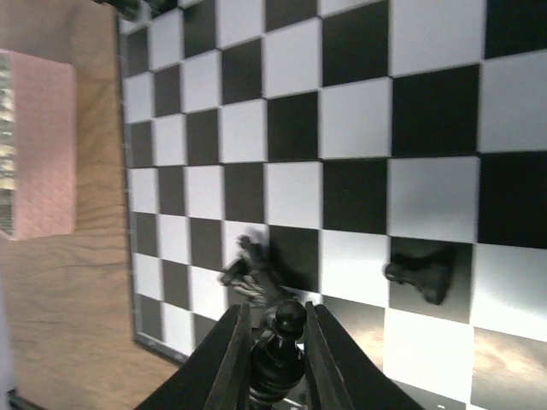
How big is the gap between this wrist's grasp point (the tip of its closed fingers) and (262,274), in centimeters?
7.2

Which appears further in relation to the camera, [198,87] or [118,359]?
[118,359]

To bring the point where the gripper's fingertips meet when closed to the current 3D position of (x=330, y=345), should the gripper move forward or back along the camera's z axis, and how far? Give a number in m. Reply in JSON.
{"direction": "back", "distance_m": 0.027}

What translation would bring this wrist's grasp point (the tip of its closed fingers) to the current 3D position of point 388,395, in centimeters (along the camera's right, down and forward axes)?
(1.7, -0.4, -4.3)

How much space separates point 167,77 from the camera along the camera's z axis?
214mm

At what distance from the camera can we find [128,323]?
0.30m

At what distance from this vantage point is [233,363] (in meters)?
0.07

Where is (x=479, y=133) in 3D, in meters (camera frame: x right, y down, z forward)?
(0.074, -0.026, 0.118)

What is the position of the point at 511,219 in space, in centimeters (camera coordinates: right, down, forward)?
(8.3, 0.5, 11.5)

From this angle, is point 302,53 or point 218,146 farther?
point 218,146

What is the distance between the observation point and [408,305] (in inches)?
5.42

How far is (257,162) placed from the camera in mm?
177

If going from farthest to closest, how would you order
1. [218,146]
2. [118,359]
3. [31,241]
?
[31,241] → [118,359] → [218,146]

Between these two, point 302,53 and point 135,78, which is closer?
point 302,53

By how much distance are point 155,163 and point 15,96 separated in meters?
0.16

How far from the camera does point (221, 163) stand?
192 millimetres

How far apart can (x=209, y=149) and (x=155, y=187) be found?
0.195 feet

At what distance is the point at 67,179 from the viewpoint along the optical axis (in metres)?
0.33

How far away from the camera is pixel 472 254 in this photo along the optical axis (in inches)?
4.84

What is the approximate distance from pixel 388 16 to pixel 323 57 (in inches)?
1.20

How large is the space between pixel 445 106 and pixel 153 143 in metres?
0.18

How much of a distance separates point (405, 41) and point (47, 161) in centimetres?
32.2

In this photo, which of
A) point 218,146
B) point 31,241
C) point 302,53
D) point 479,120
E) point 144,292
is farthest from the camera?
point 31,241

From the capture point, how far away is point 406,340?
140mm

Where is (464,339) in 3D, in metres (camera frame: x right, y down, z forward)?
(0.074, 0.052, 0.127)

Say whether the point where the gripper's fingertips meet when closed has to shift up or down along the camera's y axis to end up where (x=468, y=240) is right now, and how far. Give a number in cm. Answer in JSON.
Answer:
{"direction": "up", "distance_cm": 2.1}

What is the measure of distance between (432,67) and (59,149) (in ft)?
1.08
